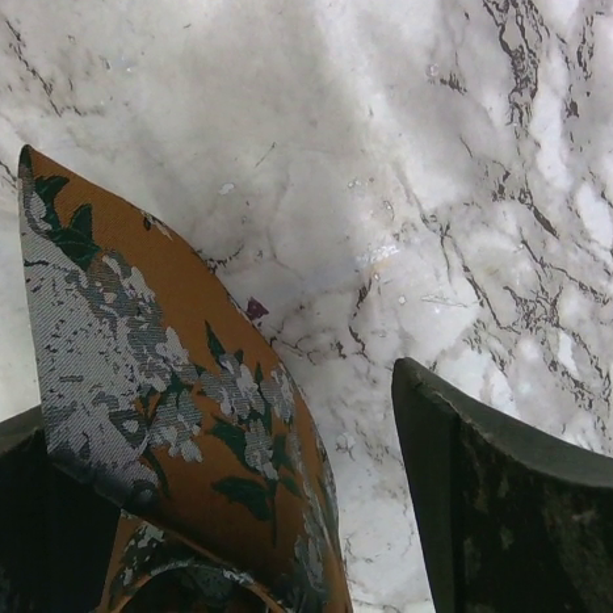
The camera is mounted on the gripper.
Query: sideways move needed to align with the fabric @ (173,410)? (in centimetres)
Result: 1.6cm left
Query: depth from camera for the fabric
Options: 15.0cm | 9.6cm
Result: 9.6cm
